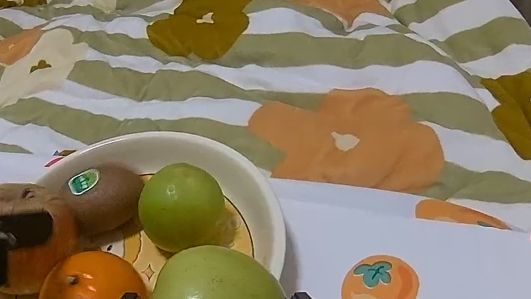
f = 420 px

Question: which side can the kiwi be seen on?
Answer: Left.

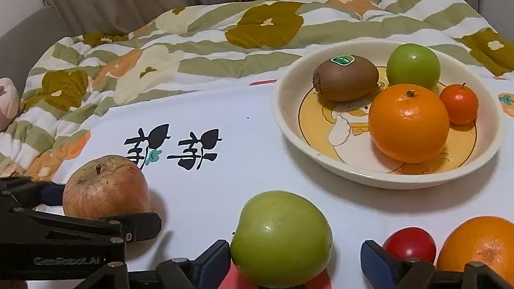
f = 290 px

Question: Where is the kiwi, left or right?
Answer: Right.

